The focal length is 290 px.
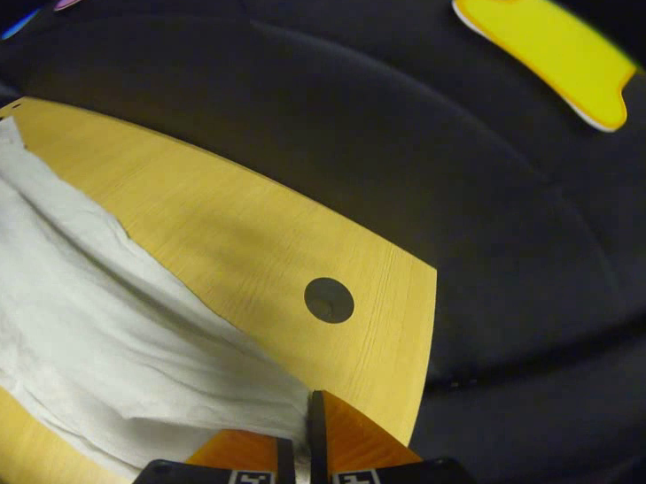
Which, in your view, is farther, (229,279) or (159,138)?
(159,138)

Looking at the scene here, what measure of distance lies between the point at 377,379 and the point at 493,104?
0.288m

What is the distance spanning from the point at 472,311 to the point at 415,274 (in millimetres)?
121

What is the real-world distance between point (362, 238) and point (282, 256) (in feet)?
0.372

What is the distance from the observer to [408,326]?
279 millimetres

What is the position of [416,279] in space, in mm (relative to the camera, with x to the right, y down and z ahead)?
(116, 49, 335)

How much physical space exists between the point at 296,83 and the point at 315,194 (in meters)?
0.159

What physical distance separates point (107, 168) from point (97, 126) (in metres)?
0.134

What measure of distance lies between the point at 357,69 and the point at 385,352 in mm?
290

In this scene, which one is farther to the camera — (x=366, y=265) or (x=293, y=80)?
(x=366, y=265)

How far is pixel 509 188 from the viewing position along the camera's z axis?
0.768 ft

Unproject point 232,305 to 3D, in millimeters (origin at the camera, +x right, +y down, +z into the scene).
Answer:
(-74, 59, 221)

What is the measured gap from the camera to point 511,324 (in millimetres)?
313

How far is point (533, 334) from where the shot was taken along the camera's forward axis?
290 mm

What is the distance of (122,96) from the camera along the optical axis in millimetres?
279

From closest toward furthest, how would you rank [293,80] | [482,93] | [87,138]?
[482,93]
[293,80]
[87,138]

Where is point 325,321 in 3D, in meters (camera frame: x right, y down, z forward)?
(0.003, 0.080, 0.245)

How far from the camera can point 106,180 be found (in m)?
0.257

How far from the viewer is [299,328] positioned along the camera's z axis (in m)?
0.230

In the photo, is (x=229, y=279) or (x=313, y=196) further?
(x=313, y=196)

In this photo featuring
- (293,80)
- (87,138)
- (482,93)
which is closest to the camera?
(482,93)

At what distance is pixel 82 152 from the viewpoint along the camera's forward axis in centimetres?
26.6

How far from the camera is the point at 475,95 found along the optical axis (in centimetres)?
18.0
